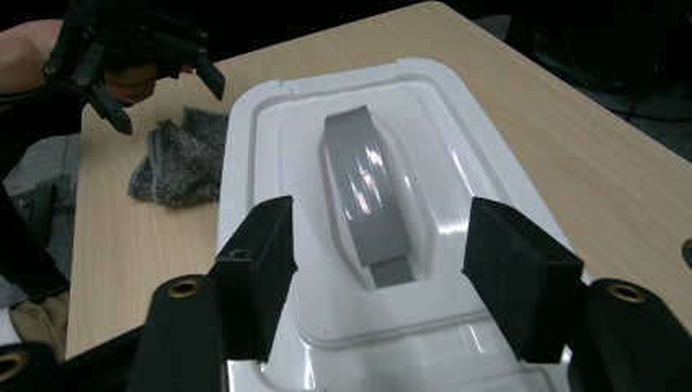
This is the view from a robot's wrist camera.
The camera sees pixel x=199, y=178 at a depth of 36.3 cm.
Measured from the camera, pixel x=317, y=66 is 52.6 cm away.
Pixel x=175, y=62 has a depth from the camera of 35.3 cm.
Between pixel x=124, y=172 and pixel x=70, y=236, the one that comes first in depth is pixel x=124, y=172.
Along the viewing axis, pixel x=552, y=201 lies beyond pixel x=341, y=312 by 18.8 cm.
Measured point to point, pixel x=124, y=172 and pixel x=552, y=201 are 46.9 cm apart.
